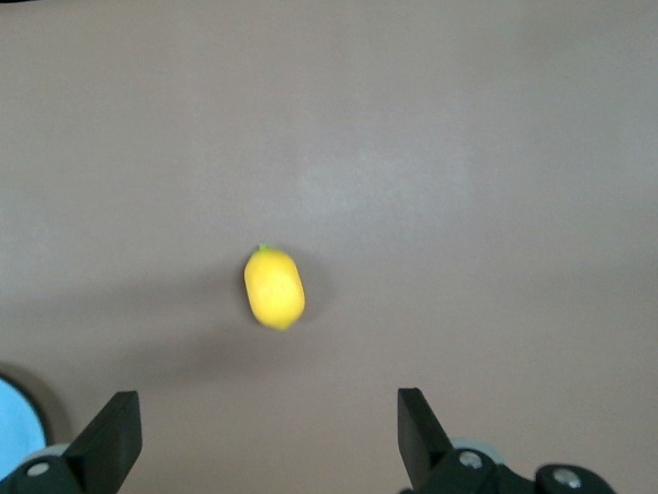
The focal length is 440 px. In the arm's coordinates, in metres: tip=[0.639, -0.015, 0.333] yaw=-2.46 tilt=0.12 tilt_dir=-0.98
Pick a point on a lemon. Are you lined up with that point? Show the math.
Lemon: at (274, 287)
Where the gripper would land: (282, 297)
Error right in the image ≈ -0.008 m
Error up in the image ≈ 0.011 m
Image right, in the arm's axes = (cos(yaw), sin(yaw)) = (cos(-2.46), sin(-2.46)) = (-0.777, -0.630)
Image up, in the arm's axes = (-sin(yaw), cos(yaw)) = (0.630, -0.777)
Move = error right · image right + error up · image up = -0.008 · (-0.777, -0.630) + 0.011 · (0.630, -0.777) = (0.013, -0.004) m
Target = tip + move = (0.639, -0.015) + (0.013, -0.004) = (0.652, -0.019) m
Distance to move = √(0.013² + (-0.004)²) = 0.014 m
Lined up (within 0.02 m)? 0.014 < 0.02, so yes
